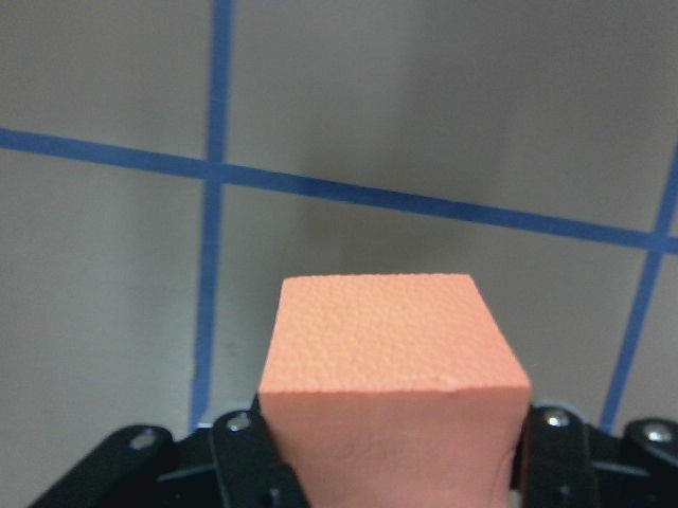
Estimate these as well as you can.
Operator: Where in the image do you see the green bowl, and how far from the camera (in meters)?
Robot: Not visible
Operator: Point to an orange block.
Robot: 392,381
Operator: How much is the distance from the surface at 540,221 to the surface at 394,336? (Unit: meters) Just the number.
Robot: 0.171
